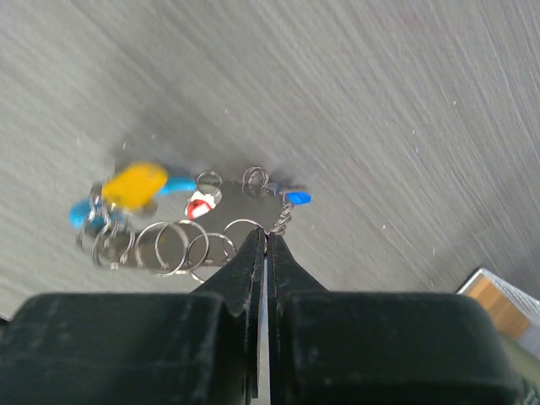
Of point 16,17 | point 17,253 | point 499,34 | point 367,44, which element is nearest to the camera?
point 16,17

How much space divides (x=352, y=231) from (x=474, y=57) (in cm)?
22.1

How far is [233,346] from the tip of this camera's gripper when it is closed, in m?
0.098

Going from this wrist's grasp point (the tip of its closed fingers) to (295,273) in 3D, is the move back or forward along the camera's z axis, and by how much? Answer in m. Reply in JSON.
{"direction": "back", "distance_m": 0.055}

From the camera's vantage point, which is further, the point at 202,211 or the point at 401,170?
the point at 401,170

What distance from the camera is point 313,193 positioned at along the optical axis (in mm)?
329

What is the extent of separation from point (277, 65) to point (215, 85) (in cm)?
5.5

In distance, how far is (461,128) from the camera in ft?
1.197

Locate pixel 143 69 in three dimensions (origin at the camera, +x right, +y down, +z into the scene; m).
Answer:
(-0.095, -0.099, 0.244)

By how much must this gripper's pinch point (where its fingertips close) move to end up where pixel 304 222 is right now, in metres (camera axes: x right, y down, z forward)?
(0.036, 0.002, 0.187)

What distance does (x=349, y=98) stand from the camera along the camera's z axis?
30.8 cm

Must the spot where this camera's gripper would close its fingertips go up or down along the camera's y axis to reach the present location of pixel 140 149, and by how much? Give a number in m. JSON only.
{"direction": "up", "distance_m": 0.060}

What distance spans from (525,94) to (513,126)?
0.121 feet

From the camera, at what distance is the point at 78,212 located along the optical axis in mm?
259

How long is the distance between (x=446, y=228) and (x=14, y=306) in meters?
0.457

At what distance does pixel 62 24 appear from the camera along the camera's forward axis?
8.64 inches

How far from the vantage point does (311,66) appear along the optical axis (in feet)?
0.937

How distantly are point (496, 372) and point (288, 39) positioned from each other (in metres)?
0.285

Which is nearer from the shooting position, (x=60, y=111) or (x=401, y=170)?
(x=60, y=111)

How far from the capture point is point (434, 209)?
39.3 centimetres

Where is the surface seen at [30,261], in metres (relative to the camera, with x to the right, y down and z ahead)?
(-0.193, 0.047, 0.262)

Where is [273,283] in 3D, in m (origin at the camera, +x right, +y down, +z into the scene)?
(0.001, 0.022, 0.087)

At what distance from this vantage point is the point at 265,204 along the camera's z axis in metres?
0.310

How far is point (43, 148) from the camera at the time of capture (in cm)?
23.9

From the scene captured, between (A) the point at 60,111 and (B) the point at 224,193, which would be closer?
(A) the point at 60,111

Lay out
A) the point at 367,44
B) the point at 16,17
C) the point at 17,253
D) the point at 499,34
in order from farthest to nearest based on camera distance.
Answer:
the point at 499,34
the point at 367,44
the point at 17,253
the point at 16,17

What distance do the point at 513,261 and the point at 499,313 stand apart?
3.20 inches
